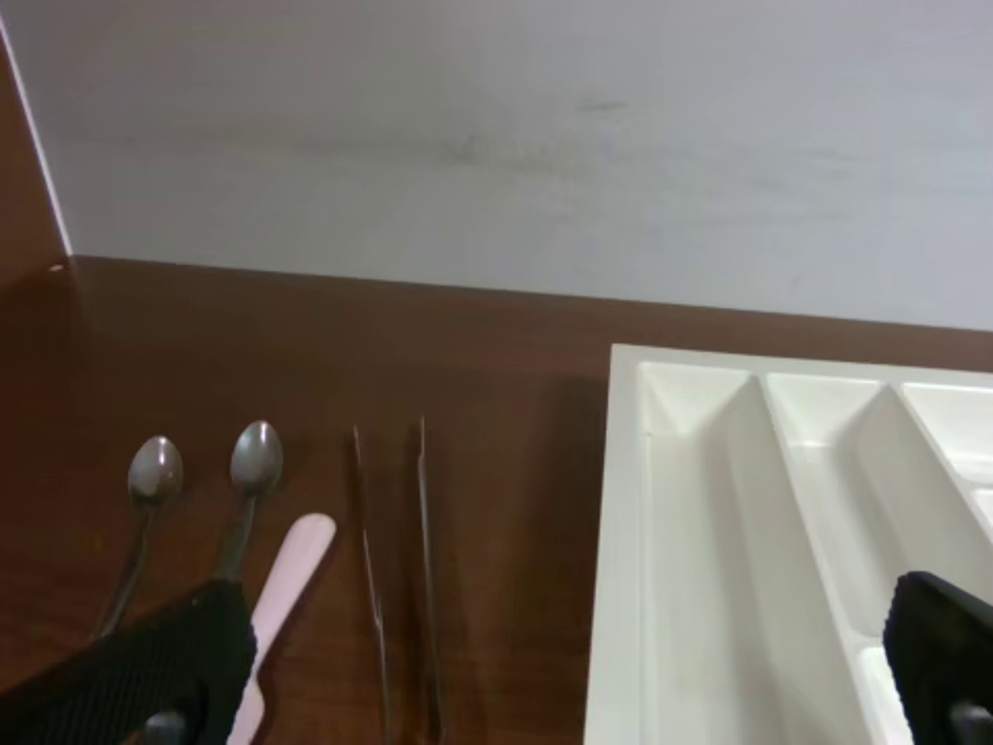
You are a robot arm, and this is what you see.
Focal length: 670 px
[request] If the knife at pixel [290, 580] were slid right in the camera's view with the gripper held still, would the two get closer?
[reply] yes
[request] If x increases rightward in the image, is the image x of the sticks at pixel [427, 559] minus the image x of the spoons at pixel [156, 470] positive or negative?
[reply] positive
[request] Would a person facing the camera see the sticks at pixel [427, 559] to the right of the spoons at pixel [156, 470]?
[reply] no
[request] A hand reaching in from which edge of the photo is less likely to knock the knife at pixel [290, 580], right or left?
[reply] right
